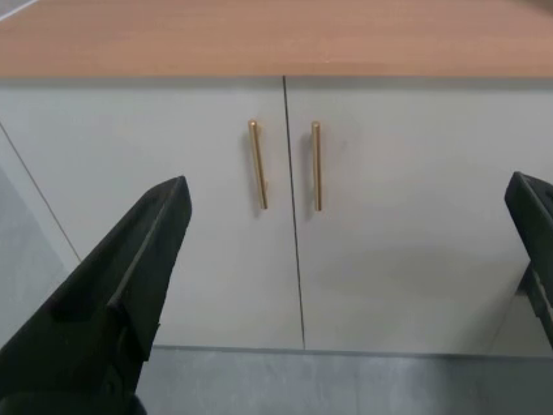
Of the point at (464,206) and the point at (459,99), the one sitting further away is the point at (464,206).
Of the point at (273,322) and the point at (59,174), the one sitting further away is the point at (273,322).
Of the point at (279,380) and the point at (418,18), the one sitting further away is the point at (279,380).
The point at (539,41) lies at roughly 19 in from the camera.
